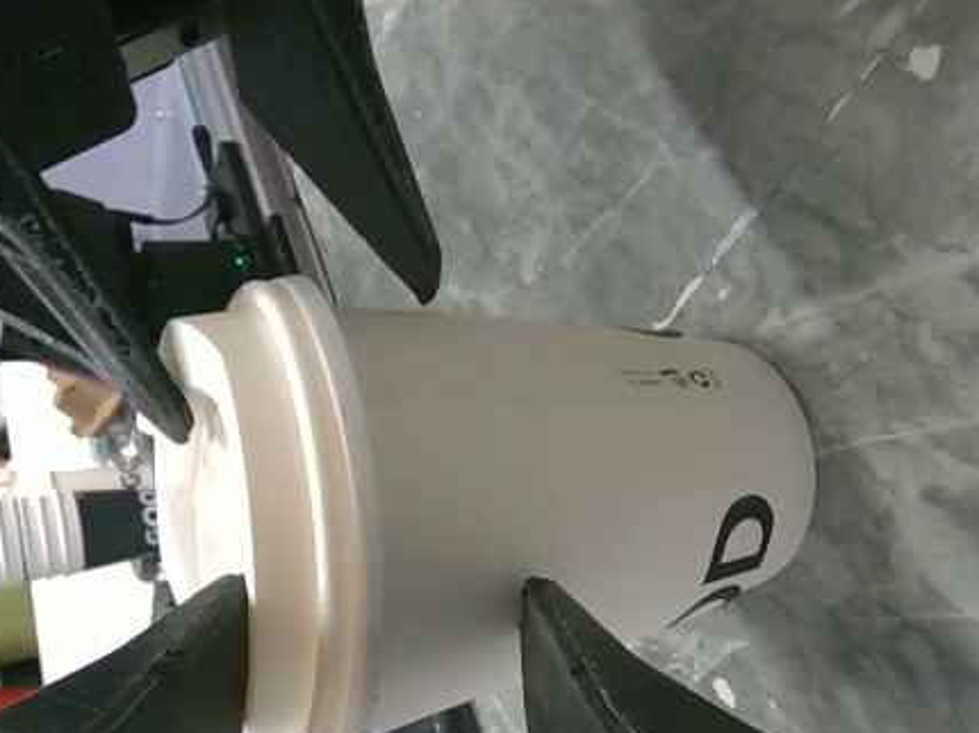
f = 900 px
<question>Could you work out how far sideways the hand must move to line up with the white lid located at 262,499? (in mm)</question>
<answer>Left: 17 millimetres.</answer>
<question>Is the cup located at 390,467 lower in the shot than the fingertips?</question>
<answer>No.</answer>
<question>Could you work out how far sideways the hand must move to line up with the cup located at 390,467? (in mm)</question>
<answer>Right: 1 millimetre.</answer>
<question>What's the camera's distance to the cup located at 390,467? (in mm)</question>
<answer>133 millimetres.</answer>
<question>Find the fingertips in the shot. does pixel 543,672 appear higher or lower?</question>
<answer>Pixel 543,672 is lower in the shot.</answer>
